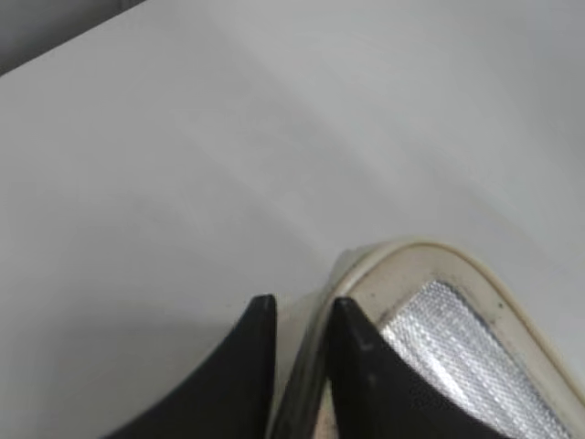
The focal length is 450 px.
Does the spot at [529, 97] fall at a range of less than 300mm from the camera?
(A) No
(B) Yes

A

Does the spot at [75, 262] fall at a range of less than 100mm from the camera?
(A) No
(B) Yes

A

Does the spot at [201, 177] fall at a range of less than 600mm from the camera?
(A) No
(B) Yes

B

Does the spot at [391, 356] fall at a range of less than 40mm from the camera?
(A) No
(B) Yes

A

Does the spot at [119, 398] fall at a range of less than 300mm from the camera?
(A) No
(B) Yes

B

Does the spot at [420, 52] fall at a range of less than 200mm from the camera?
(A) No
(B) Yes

A

